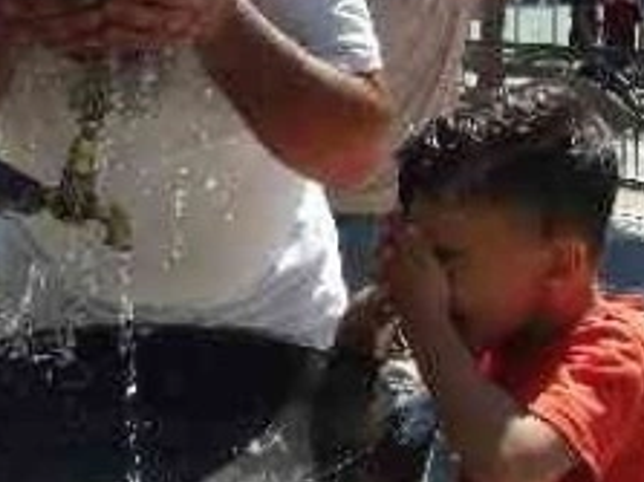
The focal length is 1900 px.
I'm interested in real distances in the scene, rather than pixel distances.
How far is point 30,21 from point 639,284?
6.99 m

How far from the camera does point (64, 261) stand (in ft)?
8.27

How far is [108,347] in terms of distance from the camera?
7.91 ft

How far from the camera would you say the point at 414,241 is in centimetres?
220

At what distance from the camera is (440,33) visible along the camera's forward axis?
14.9ft

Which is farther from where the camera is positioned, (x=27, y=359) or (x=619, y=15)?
(x=619, y=15)

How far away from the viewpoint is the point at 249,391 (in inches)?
95.4

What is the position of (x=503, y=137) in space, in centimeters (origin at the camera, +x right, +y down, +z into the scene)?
(21, -12, 221)

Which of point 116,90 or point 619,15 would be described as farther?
point 619,15

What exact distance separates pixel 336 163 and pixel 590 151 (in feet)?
0.97

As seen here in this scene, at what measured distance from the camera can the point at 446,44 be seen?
456 cm

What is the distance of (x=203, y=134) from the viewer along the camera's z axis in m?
2.41

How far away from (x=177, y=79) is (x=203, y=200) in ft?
0.59

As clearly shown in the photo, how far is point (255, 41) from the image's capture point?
2167 millimetres

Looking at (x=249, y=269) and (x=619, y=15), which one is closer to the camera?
(x=249, y=269)

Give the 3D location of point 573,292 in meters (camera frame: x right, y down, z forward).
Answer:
(0.30, 0.06, 2.35)

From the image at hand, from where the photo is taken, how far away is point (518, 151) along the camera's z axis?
221 cm

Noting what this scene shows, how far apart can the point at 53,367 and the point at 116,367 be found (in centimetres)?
8

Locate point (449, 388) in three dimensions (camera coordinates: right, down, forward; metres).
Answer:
(0.14, 0.16, 2.14)

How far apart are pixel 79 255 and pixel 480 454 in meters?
0.66

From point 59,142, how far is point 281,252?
338 mm
